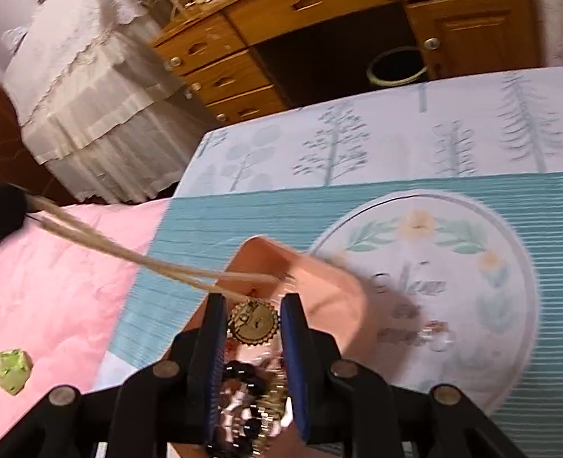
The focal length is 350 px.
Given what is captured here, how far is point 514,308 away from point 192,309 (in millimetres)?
291

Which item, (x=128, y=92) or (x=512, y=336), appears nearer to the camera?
(x=512, y=336)

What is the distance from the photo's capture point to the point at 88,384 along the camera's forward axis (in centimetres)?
53.9

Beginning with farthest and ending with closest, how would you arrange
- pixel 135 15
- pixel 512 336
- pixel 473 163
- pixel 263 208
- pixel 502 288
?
pixel 135 15
pixel 263 208
pixel 473 163
pixel 502 288
pixel 512 336

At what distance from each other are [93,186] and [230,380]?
6.661 feet

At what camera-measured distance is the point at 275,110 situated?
116.1 centimetres

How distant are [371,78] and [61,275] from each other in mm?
1179

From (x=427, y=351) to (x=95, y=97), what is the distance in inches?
57.43

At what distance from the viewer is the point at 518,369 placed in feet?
0.547

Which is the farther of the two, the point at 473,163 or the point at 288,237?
the point at 288,237

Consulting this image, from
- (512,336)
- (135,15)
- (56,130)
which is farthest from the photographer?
(56,130)

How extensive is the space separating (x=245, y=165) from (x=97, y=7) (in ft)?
3.653

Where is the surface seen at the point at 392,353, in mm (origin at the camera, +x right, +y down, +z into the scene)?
(78, 87, 220)

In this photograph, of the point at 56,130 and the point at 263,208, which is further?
the point at 56,130

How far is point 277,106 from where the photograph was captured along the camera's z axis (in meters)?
1.141

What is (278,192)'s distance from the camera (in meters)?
0.367

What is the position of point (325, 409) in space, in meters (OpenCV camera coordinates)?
(0.011, 0.042, 0.071)

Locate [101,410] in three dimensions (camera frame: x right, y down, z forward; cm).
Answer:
(-4.1, 4.3, 6.3)

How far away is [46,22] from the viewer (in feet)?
3.703

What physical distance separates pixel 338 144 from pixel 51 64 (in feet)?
5.415

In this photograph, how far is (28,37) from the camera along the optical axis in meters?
1.259

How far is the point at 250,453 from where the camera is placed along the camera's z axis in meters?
0.185

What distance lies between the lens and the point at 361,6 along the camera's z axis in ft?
2.371
